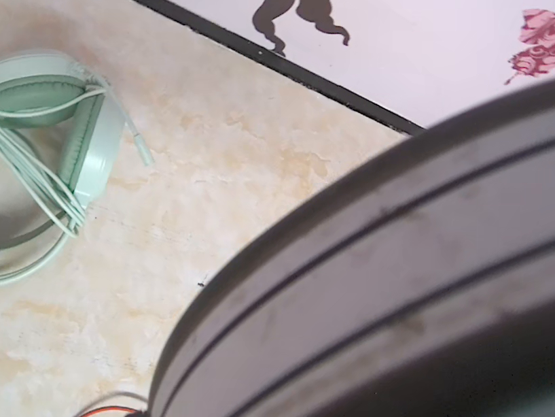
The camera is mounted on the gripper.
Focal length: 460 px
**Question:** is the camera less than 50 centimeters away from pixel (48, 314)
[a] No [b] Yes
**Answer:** b

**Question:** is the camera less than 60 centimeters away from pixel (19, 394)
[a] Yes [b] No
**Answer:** a

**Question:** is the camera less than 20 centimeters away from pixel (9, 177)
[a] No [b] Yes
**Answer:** a

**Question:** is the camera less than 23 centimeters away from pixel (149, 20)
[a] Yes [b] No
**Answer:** b

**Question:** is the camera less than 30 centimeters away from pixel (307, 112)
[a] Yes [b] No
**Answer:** b

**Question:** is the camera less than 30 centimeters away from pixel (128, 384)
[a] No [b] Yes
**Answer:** a

